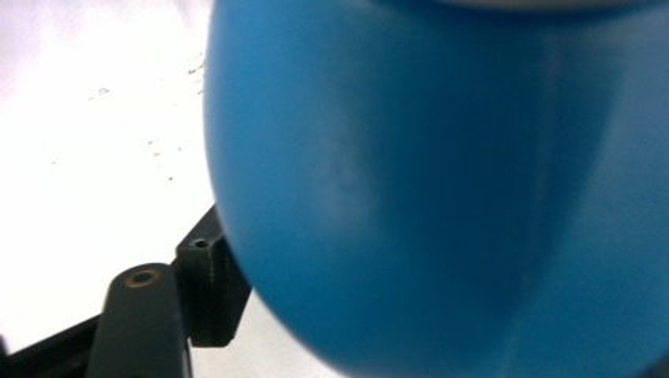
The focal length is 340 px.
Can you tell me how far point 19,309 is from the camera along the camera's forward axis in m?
0.183

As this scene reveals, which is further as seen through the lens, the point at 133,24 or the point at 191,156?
the point at 133,24

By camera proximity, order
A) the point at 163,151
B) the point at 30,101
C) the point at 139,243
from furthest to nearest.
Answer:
1. the point at 30,101
2. the point at 163,151
3. the point at 139,243

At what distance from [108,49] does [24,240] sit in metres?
0.147

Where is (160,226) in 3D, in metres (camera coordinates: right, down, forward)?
(-0.100, 0.021, 0.197)

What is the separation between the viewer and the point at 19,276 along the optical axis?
0.190 m

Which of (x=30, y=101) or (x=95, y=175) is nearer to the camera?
(x=95, y=175)

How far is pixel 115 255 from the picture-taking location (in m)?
0.191

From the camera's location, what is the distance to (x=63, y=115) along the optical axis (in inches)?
9.14

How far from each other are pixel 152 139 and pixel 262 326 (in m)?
0.139

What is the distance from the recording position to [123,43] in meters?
0.257

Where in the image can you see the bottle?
(441, 196)

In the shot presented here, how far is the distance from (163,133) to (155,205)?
0.050 m

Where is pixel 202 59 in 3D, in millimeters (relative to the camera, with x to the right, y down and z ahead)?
(-93, -94, 245)

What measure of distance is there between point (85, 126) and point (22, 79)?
0.245 ft

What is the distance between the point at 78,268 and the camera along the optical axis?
190mm

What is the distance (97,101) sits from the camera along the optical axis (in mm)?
235

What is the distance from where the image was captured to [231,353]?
0.553 feet
